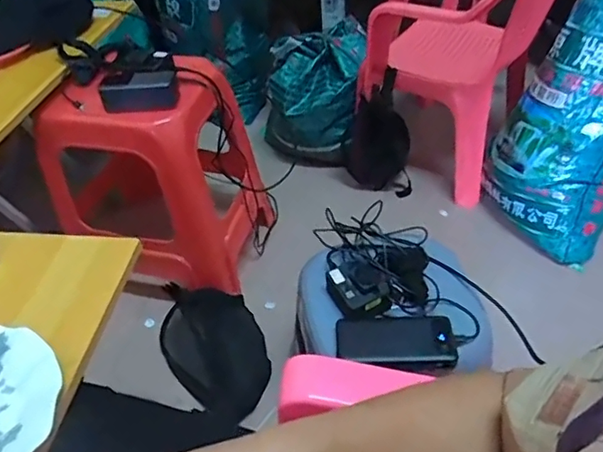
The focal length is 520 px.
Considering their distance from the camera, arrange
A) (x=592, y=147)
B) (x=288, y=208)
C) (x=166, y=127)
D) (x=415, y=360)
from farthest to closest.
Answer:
(x=288, y=208) > (x=592, y=147) > (x=166, y=127) > (x=415, y=360)

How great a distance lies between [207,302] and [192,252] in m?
0.120

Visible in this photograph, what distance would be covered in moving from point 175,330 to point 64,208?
0.330 m

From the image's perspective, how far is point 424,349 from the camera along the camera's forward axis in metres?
0.693

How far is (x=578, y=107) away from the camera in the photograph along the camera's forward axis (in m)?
0.995

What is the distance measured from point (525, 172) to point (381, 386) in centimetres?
80.1

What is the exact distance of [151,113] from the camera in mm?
895

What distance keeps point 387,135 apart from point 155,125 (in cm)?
64.7

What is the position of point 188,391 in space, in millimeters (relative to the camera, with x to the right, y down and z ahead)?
(-217, 317, 1000)

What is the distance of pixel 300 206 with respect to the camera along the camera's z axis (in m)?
1.282

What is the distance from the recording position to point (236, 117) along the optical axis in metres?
1.031

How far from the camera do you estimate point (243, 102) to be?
5.107 ft

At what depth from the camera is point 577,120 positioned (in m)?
1.012

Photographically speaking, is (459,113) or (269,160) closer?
(459,113)

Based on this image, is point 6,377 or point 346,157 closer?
point 6,377

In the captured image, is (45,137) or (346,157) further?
(346,157)

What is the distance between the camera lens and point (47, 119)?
92.7cm

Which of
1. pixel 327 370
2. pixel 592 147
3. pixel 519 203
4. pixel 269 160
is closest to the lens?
pixel 327 370

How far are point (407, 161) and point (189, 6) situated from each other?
27.25 inches

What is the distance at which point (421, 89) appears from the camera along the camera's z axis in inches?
46.89

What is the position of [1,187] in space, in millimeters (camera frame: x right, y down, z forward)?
(-771, -99, 1318)

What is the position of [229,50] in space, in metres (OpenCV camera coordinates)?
(-0.202, -0.491, 1.439)

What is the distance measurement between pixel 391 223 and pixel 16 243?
3.037 feet
